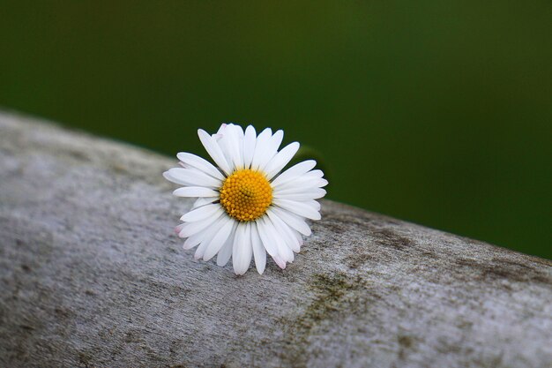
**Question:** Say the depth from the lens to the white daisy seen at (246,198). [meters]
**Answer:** Its depth is about 0.135 meters.

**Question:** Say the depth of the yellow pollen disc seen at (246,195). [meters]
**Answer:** Its depth is about 0.135 meters.

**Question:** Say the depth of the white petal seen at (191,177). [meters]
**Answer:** Its depth is about 0.134 meters.

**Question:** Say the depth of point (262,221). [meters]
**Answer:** Its depth is about 0.136 meters.

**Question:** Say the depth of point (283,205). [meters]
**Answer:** Its depth is about 0.136 meters.

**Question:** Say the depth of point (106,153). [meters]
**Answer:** Its depth is about 0.178 meters.

